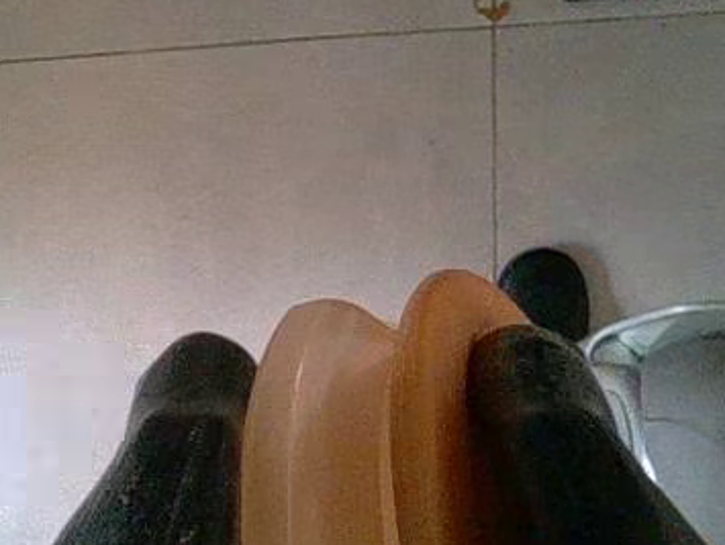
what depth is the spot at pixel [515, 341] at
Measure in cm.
9 cm.

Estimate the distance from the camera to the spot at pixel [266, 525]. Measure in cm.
7 cm.

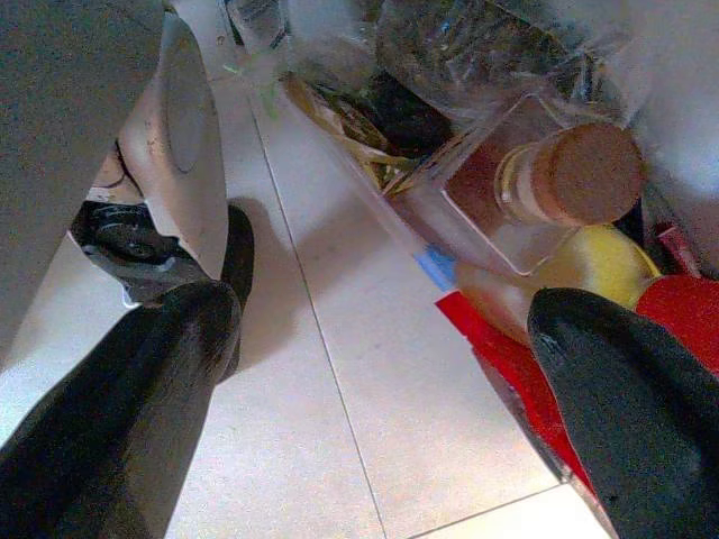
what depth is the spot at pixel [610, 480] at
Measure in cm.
8 cm.

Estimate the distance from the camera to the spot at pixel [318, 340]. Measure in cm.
56 cm.

